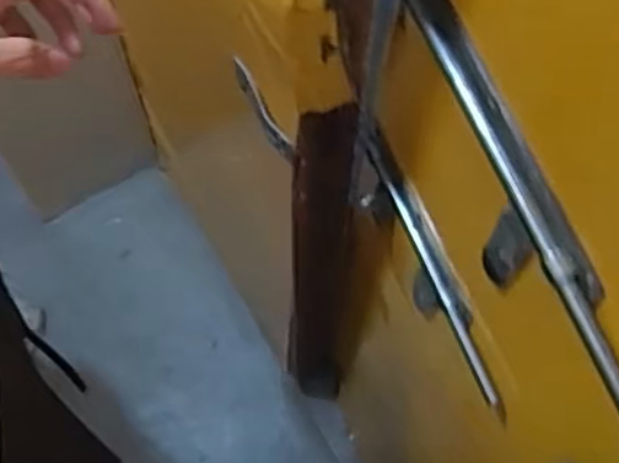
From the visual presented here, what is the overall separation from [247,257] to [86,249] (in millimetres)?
300

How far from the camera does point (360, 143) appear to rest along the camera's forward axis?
676mm

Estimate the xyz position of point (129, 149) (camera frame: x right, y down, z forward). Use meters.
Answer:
(-0.276, -0.123, 1.314)

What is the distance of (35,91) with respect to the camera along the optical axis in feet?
4.115

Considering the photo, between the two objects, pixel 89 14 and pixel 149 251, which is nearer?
pixel 89 14

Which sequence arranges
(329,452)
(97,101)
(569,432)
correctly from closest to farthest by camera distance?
(569,432) < (97,101) < (329,452)

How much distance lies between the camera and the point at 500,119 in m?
0.460

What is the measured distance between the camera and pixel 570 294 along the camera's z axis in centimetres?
42.5

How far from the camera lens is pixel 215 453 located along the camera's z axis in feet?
4.651

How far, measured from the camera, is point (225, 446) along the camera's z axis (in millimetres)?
1426

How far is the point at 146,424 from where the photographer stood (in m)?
1.434

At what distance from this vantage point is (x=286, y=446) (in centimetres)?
142.7

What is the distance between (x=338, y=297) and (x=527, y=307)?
702mm

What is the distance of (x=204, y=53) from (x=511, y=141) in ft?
2.838

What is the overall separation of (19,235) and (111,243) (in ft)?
0.575

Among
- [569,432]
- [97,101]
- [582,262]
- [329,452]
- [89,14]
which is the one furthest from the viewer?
[329,452]

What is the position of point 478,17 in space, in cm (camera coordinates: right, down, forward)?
(9.1, -11.4, 47.6)

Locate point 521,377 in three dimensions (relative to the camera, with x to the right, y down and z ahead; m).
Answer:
(0.153, 0.106, 0.602)

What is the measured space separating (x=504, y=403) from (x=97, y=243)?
3.477 ft

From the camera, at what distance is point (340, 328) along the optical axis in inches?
50.75

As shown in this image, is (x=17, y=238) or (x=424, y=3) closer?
(x=424, y=3)

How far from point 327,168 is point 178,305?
30.01 inches
